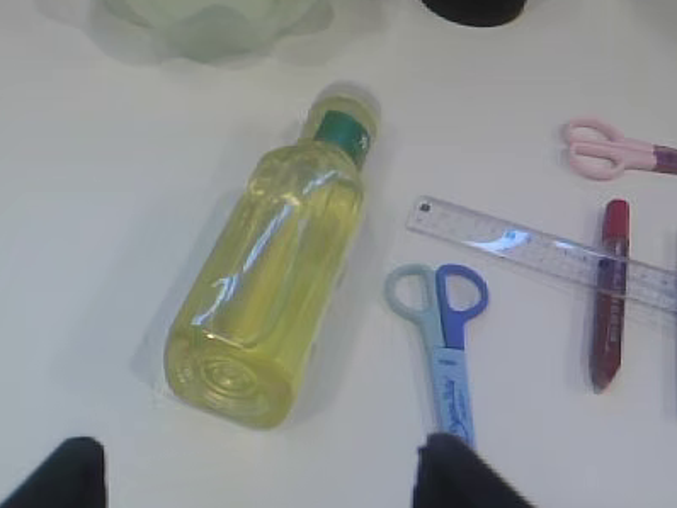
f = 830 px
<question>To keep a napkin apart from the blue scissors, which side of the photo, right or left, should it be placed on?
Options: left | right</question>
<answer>left</answer>
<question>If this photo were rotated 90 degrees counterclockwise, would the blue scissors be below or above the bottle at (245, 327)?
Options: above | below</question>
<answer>above</answer>
